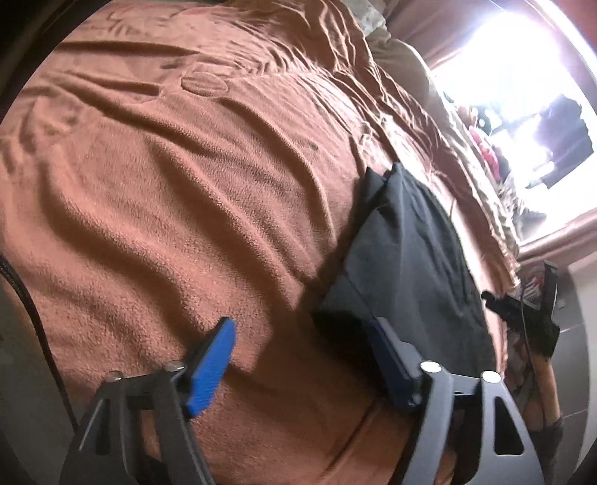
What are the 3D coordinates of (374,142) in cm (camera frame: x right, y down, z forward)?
(13.9, -21.5, 37.4)

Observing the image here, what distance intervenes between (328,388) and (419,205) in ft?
0.858

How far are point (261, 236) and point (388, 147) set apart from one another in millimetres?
375

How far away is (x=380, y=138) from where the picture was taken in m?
0.392

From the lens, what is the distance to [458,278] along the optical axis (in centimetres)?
29.9

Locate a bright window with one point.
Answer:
(504, 75)

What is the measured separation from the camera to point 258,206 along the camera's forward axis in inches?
6.42

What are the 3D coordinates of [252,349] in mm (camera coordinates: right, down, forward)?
(-28, 54, 124)

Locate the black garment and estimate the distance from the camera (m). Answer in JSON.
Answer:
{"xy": [410, 261], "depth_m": 0.216}

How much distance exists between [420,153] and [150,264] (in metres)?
0.714

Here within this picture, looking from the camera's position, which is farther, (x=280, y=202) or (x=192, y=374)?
(x=280, y=202)

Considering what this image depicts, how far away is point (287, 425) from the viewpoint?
11.7 centimetres

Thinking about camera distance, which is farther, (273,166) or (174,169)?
(273,166)

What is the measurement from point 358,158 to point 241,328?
270 mm

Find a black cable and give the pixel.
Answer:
(34, 317)

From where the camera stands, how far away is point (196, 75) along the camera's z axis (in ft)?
0.562

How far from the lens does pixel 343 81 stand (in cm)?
43.1

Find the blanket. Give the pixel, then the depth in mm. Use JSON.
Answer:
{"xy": [168, 187], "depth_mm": 125}

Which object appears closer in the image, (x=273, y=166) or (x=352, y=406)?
(x=352, y=406)

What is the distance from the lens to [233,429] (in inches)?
3.90

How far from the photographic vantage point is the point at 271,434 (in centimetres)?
10.9
